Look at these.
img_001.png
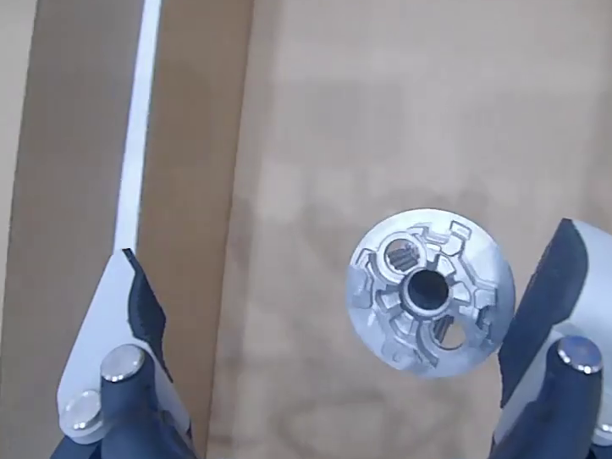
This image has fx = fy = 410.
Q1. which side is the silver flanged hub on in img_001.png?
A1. right

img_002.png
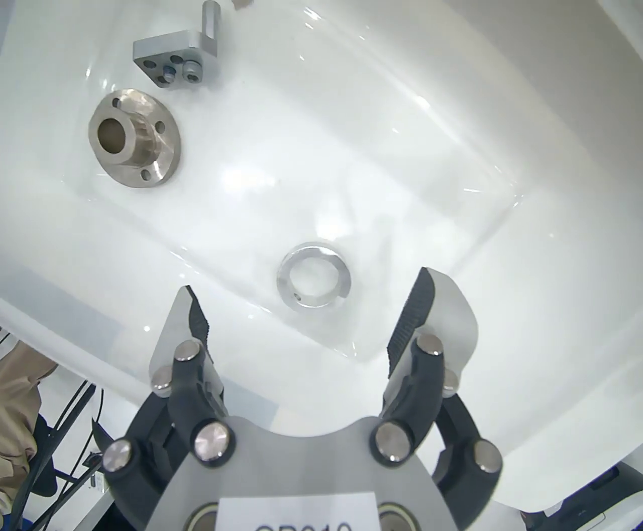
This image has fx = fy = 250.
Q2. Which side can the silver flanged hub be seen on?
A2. left

